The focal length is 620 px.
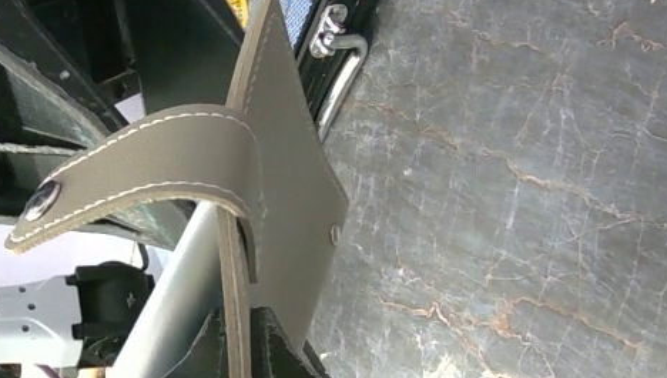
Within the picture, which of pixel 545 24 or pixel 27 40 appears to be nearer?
pixel 27 40

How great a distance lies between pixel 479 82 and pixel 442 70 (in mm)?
29

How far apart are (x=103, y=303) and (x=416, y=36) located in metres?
0.313

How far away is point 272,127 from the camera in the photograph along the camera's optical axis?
149 mm

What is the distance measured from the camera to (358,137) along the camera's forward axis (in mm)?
415

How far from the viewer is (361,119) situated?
0.414 meters

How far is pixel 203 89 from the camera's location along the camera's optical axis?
0.650ft

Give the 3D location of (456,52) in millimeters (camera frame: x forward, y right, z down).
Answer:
(345, 63, -71)

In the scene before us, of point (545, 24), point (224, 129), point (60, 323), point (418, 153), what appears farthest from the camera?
point (60, 323)

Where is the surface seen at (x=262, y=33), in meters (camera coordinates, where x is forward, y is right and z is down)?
(0.141, -0.016, -0.035)

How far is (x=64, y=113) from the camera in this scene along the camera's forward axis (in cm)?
15.0

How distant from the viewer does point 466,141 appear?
1.100ft

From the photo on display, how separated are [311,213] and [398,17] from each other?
23.9 centimetres

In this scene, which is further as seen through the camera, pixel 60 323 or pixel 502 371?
pixel 60 323

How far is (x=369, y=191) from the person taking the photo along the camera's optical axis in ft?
1.324

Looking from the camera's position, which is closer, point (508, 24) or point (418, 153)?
point (508, 24)

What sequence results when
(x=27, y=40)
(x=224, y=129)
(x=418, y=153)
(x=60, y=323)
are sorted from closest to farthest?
(x=224, y=129) → (x=27, y=40) → (x=418, y=153) → (x=60, y=323)

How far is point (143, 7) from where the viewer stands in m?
0.197

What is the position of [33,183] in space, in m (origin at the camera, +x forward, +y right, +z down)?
(0.172, -0.088, -0.002)

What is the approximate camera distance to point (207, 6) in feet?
0.611

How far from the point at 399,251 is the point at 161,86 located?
20.8 centimetres

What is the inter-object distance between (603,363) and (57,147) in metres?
0.230

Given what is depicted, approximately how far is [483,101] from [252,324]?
23.4cm
